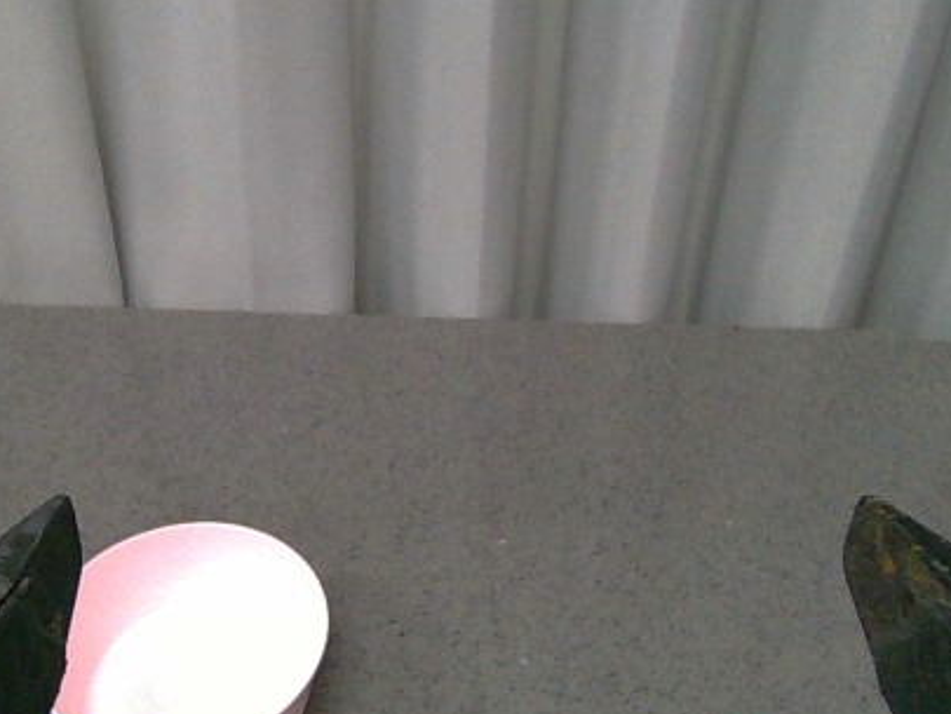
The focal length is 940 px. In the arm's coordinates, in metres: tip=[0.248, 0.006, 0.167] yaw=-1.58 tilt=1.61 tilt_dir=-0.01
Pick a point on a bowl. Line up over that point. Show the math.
Bowl: at (191, 654)
Spot straight below the gripper: below the picture
Error right in the picture: about -0.099 m
Error up in the picture: about 0.237 m
Picture right, in the arm's axes = (cos(yaw), sin(yaw)) = (cos(-1.58), sin(-1.58)) = (-0.009, -1.000)
Picture up, in the arm's axes = (-sin(yaw), cos(yaw)) = (1.000, -0.009)
Move = error right * picture right + error up * picture up = -0.099 * (-0.009, -1.000) + 0.237 * (1.000, -0.009) = (0.238, 0.097) m
New position = tip + move = (0.248, 0.006) + (0.238, 0.097) = (0.486, 0.103) m
Length of the move = sqrt(0.238^2 + 0.097^2) = 0.257 m
Lined up before moving (within 0.02 m)? 0.257 >= 0.02, so no
